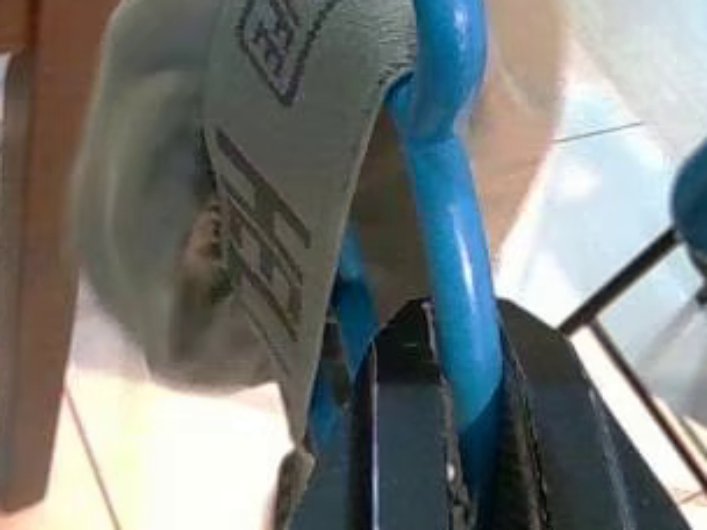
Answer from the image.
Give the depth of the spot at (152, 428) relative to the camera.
964 mm
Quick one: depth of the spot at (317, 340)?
132 mm
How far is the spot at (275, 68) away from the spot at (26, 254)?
466 mm
